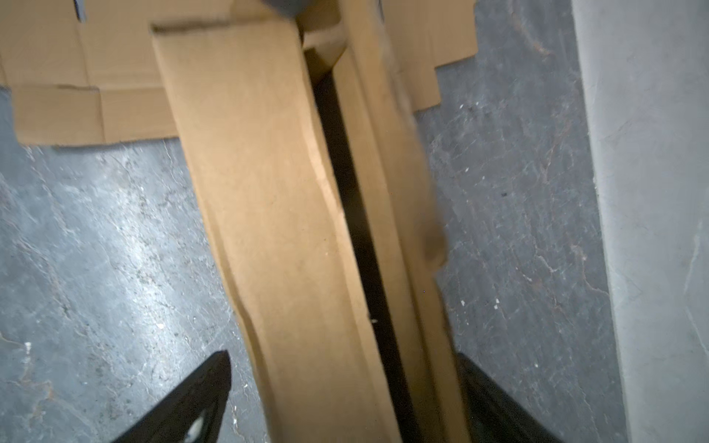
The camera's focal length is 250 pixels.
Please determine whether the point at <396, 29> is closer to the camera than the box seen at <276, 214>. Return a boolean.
false
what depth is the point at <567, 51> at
approx. 35 cm
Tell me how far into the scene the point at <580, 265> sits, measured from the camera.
approx. 36 cm
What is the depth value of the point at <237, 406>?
approx. 24 cm
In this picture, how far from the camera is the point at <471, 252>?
approx. 31 cm
